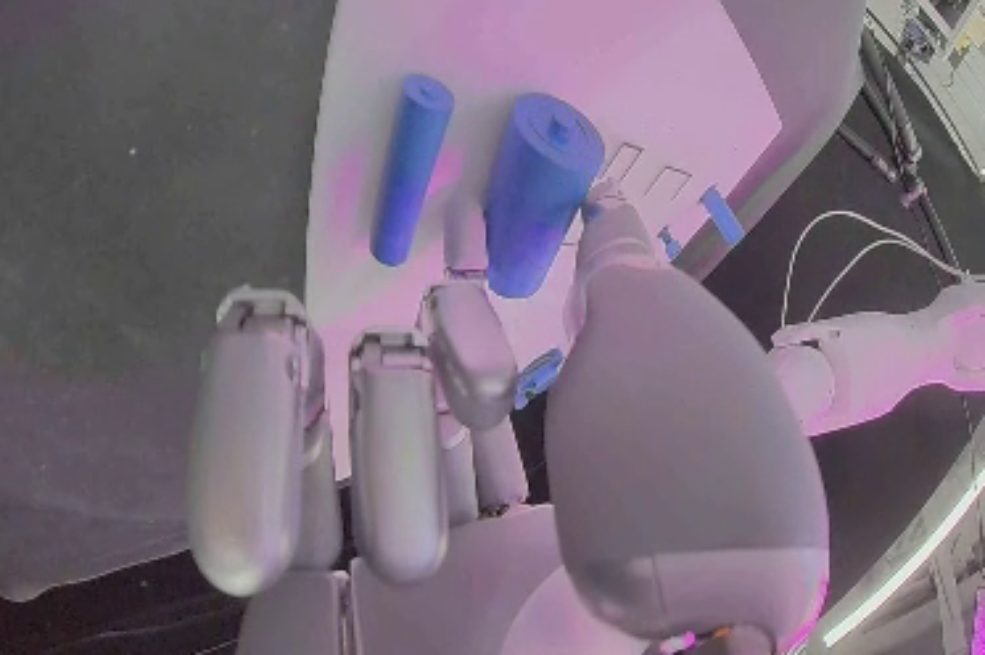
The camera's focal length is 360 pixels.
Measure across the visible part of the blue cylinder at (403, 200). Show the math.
Real size ≈ 4.9 cm
Edge pixels: (389, 265), (431, 80)
Apparent size = √((431 - 389)² + (265 - 80)²) = 190 px
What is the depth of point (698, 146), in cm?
21.4
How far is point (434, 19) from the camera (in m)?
0.08
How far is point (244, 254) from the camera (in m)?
0.09
